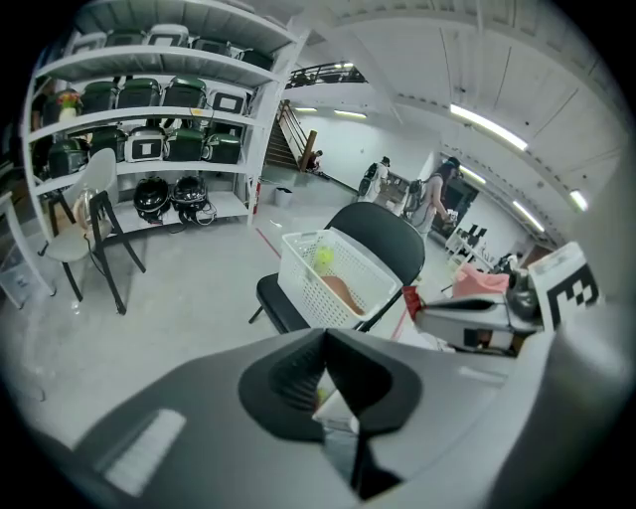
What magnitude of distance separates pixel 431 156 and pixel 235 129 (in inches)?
178.16

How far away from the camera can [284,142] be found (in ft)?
13.69

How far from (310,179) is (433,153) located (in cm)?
354.8

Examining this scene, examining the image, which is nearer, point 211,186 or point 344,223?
point 344,223

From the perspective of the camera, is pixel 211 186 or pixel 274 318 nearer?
pixel 274 318

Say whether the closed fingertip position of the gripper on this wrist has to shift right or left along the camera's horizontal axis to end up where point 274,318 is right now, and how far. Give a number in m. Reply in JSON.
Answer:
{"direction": "left", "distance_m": 0.171}

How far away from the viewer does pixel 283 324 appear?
0.45 meters

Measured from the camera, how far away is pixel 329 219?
2.52 meters

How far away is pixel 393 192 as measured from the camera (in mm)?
3681

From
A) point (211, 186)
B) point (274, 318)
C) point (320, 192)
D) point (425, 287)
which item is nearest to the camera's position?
point (274, 318)

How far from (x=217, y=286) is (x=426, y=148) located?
494.3cm

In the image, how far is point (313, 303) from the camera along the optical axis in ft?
1.40

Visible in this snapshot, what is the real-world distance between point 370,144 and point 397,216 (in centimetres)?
465.2

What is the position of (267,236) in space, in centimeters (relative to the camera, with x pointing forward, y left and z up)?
(151.0, 57.7, 19.3)

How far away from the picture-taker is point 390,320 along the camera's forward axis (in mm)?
1169

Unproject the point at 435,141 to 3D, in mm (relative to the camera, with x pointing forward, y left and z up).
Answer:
(2734, -2880, 2892)

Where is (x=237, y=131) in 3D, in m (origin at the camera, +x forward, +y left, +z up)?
(1.398, 1.067, 1.528)

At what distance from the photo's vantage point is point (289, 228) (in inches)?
70.68

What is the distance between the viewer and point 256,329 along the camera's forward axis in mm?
761

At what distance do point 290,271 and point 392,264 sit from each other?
0.38 m

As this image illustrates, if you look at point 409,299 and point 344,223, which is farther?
point 344,223

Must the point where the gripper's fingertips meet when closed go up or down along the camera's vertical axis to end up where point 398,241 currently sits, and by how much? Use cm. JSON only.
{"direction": "up", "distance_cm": 10.6}

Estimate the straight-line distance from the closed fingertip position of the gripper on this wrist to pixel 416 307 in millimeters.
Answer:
116

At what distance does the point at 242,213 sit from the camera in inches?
54.65

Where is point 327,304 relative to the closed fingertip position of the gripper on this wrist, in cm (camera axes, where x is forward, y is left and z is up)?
(26.9, -0.4, -7.8)

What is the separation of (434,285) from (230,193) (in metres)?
3.15

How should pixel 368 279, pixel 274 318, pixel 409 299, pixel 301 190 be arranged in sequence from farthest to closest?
pixel 301 190 > pixel 368 279 > pixel 274 318 > pixel 409 299
